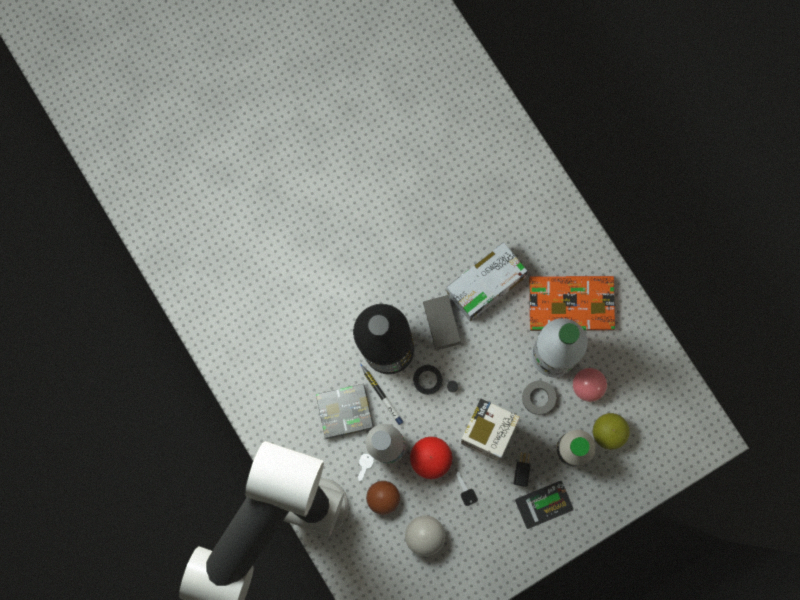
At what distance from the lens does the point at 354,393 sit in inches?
85.16

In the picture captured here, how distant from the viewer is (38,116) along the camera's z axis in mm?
3126

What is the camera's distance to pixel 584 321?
2.17m

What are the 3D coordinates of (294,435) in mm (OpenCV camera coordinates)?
(-180, 231, 2187)

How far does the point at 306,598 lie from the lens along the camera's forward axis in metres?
2.93

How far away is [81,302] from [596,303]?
139.9 cm

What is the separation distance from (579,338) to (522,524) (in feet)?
1.22

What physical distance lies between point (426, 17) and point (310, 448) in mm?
791

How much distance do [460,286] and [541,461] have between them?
326mm

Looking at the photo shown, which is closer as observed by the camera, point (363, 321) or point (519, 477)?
point (363, 321)

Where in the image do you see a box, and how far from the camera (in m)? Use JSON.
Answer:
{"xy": [344, 411], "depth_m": 2.159}

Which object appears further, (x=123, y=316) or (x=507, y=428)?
(x=123, y=316)

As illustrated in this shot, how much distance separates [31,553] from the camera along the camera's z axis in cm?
296.7

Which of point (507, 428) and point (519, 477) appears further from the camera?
point (519, 477)

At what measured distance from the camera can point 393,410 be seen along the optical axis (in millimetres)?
2176

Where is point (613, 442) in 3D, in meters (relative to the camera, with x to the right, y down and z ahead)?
(0.352, 0.235, 2.112)

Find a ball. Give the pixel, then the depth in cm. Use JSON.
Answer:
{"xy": [383, 497], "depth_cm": 210.8}

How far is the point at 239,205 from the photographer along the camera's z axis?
2.25 metres

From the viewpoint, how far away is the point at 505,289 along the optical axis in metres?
2.15
